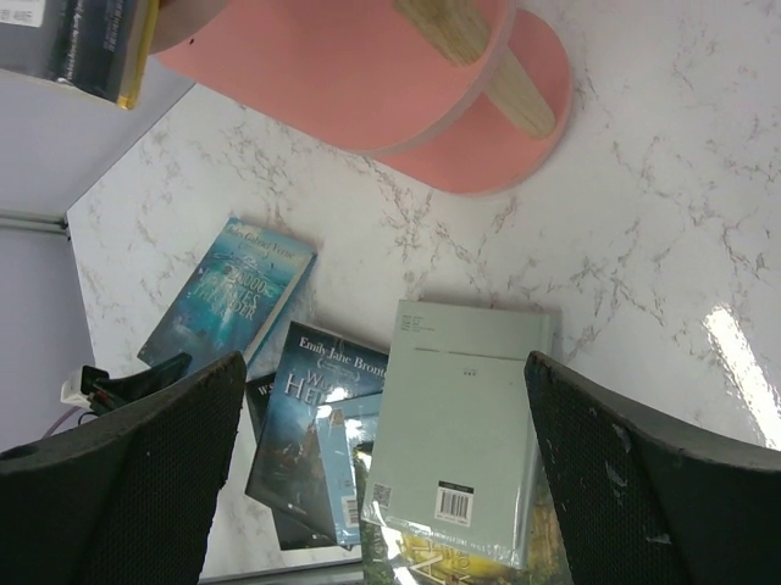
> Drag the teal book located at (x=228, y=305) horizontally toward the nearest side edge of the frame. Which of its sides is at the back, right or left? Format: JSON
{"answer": "right"}
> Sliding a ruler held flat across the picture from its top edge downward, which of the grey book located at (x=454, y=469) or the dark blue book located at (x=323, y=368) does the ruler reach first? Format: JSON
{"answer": "the dark blue book"}
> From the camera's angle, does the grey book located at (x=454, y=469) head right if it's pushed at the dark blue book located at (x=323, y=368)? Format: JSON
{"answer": "no"}
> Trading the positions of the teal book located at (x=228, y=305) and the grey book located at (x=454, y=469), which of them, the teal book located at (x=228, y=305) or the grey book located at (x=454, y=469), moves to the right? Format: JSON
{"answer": "the teal book"}
